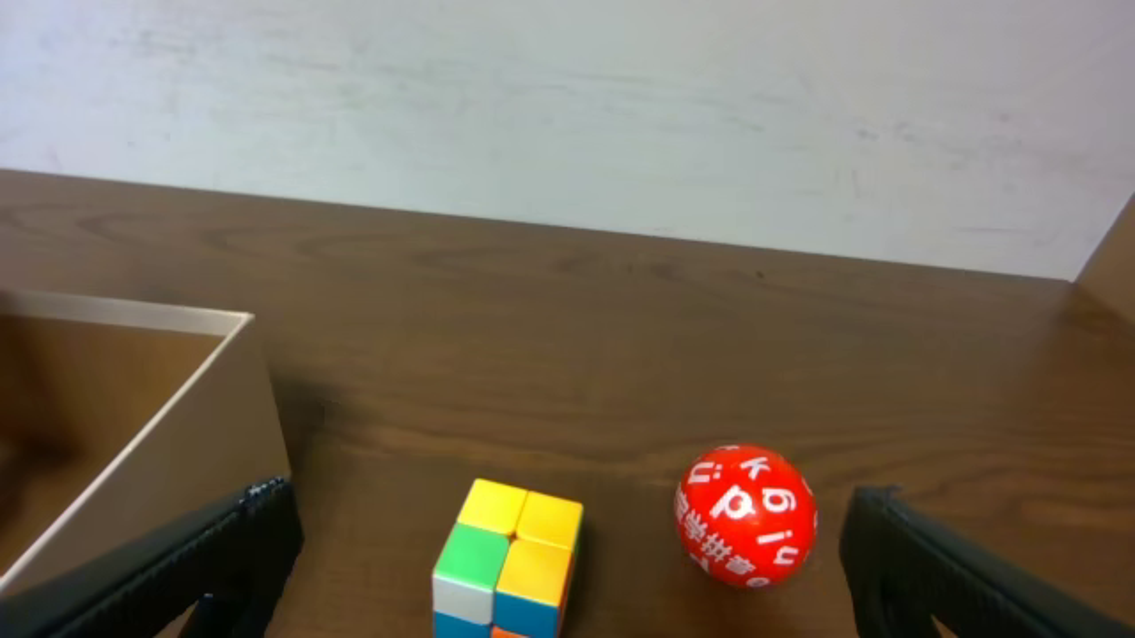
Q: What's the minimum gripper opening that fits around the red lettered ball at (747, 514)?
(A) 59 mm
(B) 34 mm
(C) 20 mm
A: (A) 59 mm
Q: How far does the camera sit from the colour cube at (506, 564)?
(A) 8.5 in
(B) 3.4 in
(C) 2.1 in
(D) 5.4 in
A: (A) 8.5 in
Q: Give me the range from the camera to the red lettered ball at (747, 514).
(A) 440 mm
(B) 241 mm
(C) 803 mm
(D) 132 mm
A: (B) 241 mm
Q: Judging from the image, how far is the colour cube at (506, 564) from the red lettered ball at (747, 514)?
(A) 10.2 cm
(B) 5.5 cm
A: (A) 10.2 cm
